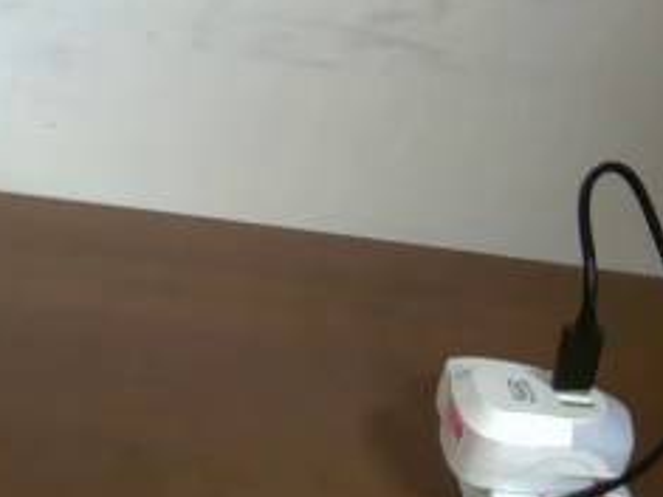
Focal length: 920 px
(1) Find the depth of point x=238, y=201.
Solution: around 62.7 centimetres
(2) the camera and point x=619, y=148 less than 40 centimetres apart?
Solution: no
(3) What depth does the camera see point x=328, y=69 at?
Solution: around 59.5 centimetres
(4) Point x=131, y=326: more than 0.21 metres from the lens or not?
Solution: yes
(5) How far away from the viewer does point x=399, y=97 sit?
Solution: around 60.9 centimetres
